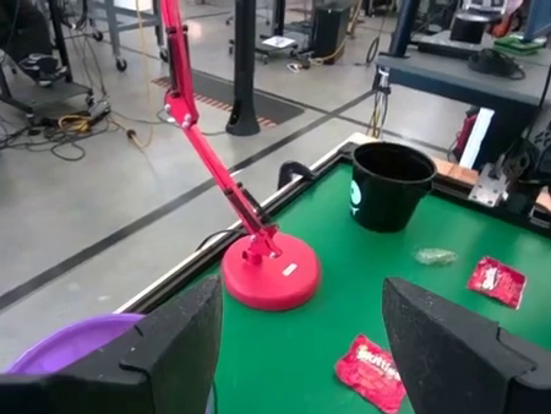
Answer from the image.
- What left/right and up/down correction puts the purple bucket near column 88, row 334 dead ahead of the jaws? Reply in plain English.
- The in-plane displacement between the gripper axis and the purple bucket near column 88, row 334 amounts to 174 mm to the left and 162 mm down.
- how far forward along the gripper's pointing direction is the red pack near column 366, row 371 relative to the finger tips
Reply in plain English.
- The axial distance from the jaws to the red pack near column 366, row 371 is 293 mm.
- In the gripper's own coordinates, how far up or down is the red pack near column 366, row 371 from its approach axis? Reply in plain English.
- The TCP, moving up or down in the tool frame to center on the red pack near column 366, row 371, needs to go 275 mm down.
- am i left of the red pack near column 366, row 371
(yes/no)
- yes
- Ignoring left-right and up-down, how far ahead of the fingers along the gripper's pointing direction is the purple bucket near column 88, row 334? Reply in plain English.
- The fingertips would draw level with the purple bucket near column 88, row 334 after a forward move of 206 mm.
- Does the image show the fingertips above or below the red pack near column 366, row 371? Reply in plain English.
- The fingertips appear above the red pack near column 366, row 371 in the image.
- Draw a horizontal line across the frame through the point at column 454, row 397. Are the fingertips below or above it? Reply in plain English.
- In the frame, the fingertips are above the point at column 454, row 397.
